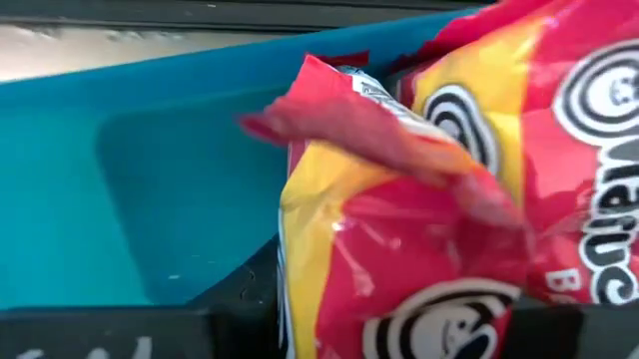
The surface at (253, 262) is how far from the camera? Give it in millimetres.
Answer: 76 millimeters
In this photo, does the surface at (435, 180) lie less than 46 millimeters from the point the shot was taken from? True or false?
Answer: False
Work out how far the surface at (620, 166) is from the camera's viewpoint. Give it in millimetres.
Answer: 75 millimeters
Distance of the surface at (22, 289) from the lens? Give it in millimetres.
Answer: 160 millimeters
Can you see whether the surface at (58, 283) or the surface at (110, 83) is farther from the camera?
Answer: The surface at (58, 283)
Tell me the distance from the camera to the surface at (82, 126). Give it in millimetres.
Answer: 150 millimeters
